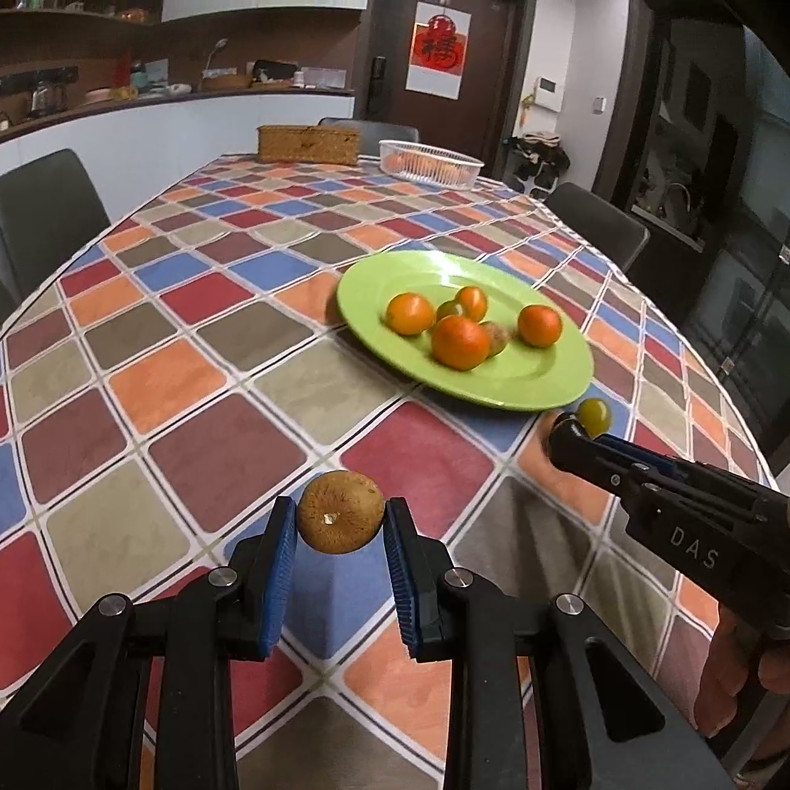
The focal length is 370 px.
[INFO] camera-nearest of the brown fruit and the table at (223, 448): the brown fruit
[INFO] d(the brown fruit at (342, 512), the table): 10.7 cm
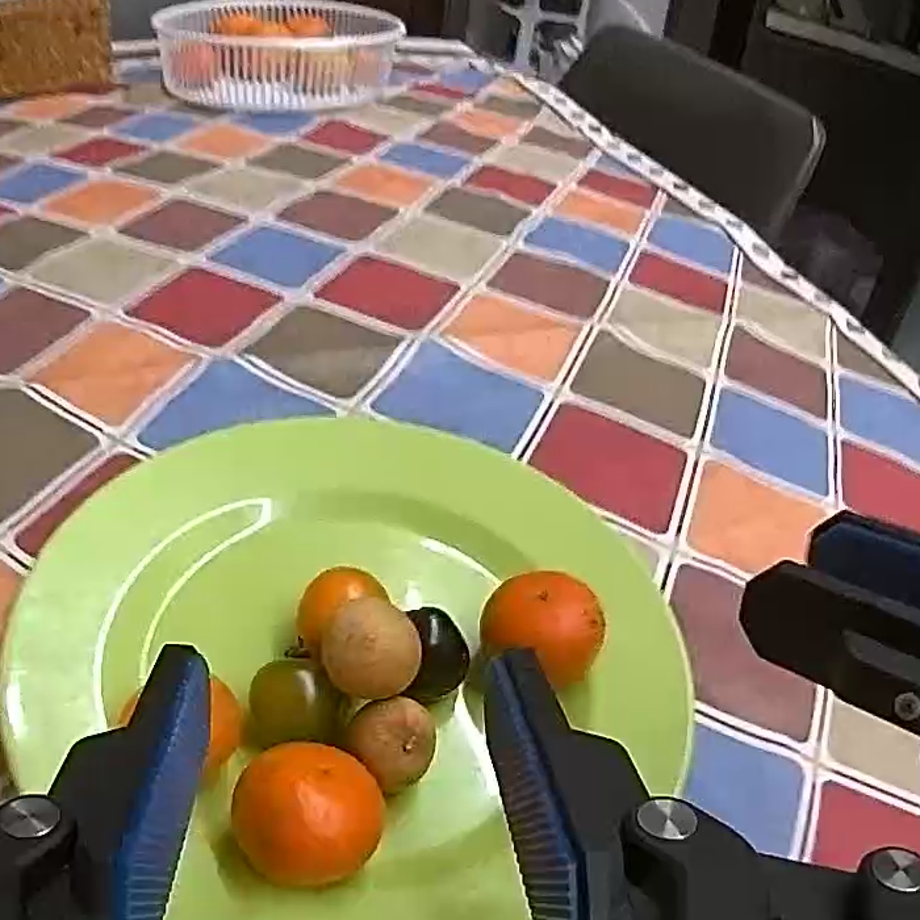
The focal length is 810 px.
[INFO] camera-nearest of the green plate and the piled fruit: the piled fruit
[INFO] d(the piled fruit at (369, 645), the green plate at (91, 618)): 9.5 cm
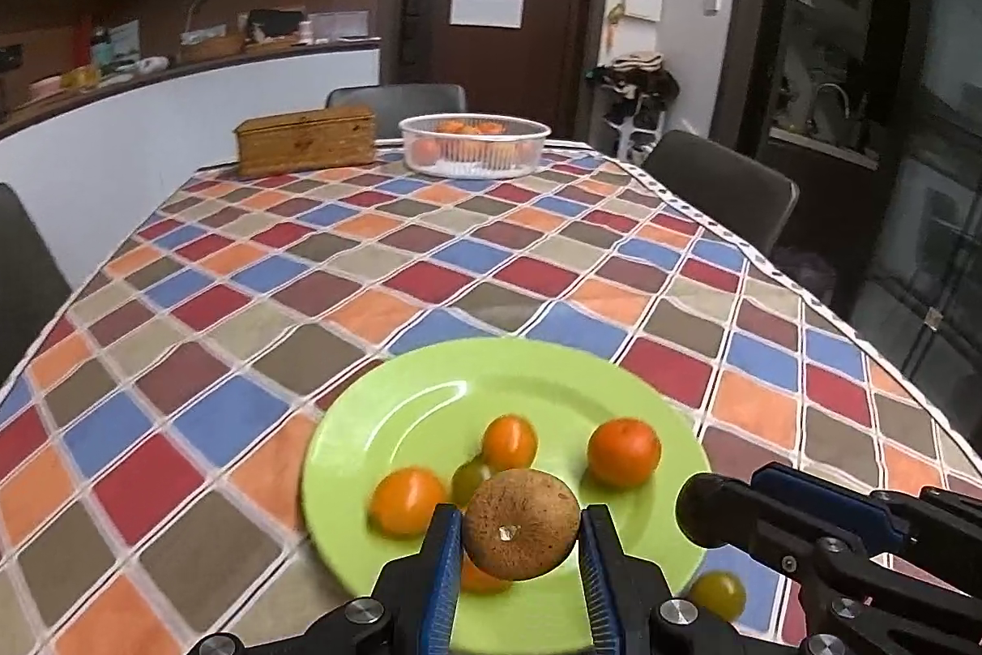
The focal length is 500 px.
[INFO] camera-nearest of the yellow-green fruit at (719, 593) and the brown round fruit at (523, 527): the brown round fruit
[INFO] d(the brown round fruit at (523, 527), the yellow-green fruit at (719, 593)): 14.6 cm
